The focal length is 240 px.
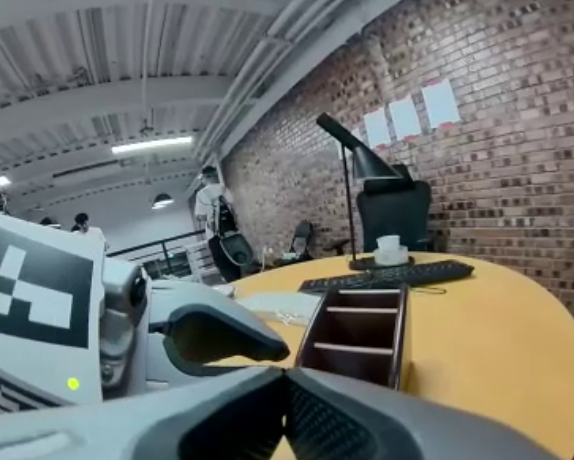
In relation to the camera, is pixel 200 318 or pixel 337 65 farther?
pixel 337 65

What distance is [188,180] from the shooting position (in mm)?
4807

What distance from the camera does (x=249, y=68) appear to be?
91.65 inches

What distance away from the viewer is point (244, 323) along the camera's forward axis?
17.4 centimetres

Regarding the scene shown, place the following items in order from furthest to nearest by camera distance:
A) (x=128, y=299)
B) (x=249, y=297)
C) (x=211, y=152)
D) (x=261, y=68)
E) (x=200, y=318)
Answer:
(x=211, y=152)
(x=261, y=68)
(x=249, y=297)
(x=200, y=318)
(x=128, y=299)

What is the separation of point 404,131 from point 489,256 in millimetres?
1093

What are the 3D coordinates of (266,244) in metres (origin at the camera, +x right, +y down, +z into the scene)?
(-0.352, 0.241, 4.052)

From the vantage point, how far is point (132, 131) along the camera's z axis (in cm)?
369.9

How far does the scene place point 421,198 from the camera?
4.595 ft

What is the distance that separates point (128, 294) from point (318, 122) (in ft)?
2.52

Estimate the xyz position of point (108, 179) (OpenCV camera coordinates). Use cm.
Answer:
(-357.3, -107.1, 412.1)

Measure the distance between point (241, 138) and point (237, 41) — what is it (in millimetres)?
1719

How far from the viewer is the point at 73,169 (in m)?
3.62

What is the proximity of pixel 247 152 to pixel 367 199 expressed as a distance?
2801 mm

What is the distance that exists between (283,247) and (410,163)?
2292mm

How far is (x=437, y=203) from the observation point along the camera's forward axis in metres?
1.58

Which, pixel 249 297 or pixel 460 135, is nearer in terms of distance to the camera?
pixel 249 297

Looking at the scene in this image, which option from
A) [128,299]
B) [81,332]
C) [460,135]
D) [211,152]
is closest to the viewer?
[81,332]

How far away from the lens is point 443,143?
1.44 m

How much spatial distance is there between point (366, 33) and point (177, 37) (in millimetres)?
1845

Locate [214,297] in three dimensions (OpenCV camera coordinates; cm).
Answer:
(-5.8, 5.3, 17.8)

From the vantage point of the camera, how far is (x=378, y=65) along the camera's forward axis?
1684mm

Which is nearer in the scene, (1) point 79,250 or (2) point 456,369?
(1) point 79,250
